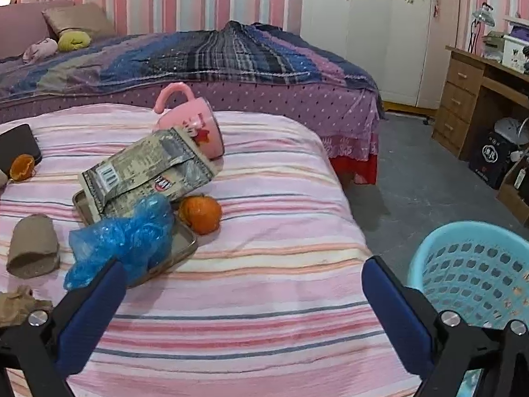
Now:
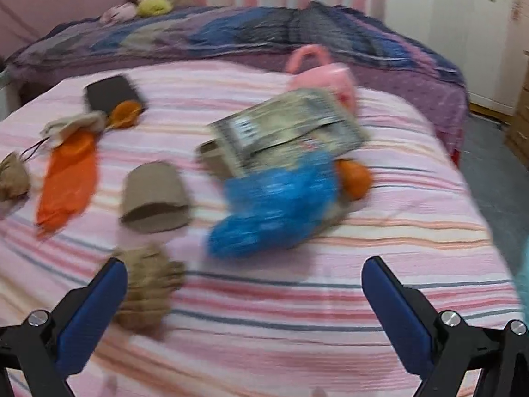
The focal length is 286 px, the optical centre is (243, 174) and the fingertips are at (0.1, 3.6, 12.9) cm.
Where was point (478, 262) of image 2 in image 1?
[340, 284]
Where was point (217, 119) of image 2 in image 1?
[88, 168]
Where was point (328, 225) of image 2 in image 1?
[174, 262]
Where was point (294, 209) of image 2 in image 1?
[123, 254]
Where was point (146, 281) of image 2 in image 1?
[13, 317]
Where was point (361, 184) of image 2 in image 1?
[208, 218]
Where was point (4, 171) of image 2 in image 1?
out of view
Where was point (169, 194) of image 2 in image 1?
[40, 244]
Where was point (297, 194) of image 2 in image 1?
[124, 240]
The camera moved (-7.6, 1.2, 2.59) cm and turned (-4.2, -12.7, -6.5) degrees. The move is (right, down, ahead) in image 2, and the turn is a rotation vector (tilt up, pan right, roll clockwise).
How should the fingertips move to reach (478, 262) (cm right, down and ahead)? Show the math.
In image 1: (340, 284)
Lens distortion: too large to triangulate
Depth ≈ 15.9 cm
Right of the camera ≈ 18.5 cm
Down from the camera ≈ 6.9 cm
From the fingertips = (right, down, depth) - fingertips = (18.5, 6.9, 15.9) - (0.1, 3.6, 12.9) = (18.4, 3.3, 3.0) cm
Between the fingers? no
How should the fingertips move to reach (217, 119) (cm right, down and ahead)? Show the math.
In image 1: (88, 168)
Lens distortion: too large to triangulate
Depth ≈ 34.6 cm
Right of the camera ≈ -3.2 cm
Down from the camera ≈ -6.8 cm
From the fingertips = (right, down, depth) - fingertips = (-3.2, -6.8, 34.6) - (0.1, 3.6, 12.9) = (-3.3, -10.4, 21.7) cm
Between the fingers? no
